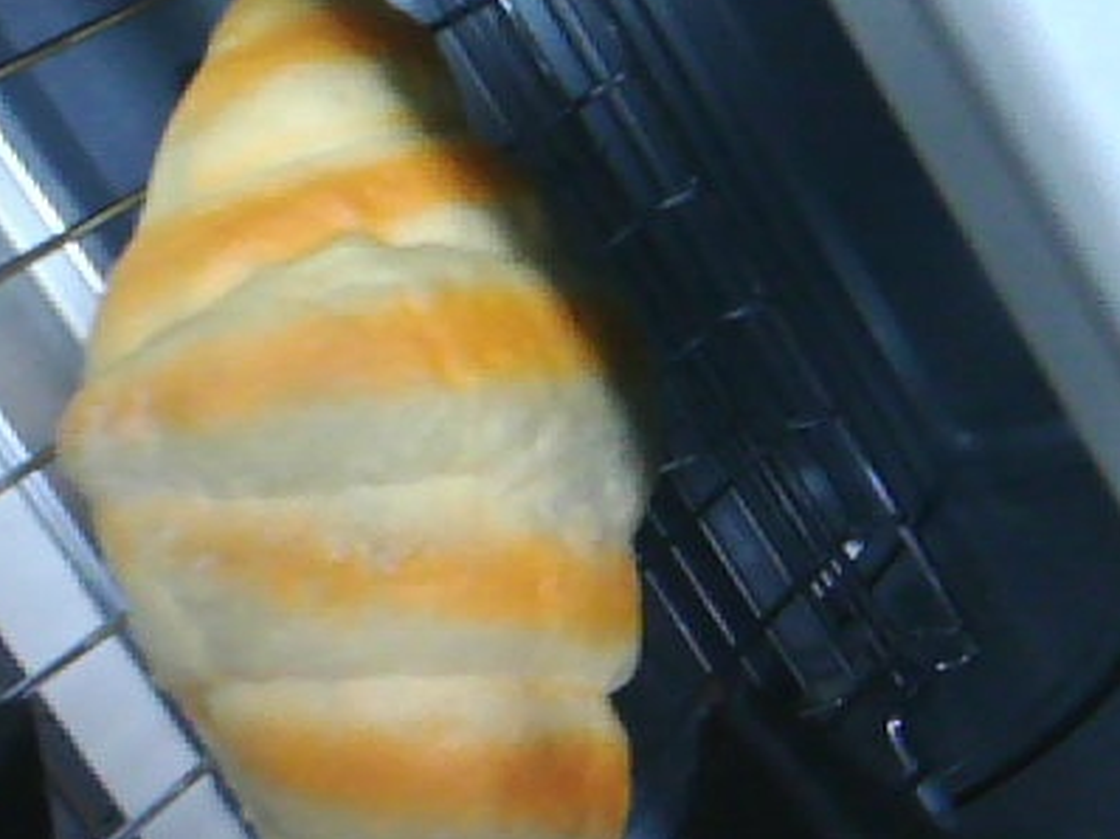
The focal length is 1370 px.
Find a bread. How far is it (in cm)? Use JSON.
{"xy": [350, 443], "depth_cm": 14.6}
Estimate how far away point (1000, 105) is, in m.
0.103
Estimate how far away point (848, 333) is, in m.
0.335
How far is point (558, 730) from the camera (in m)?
0.159
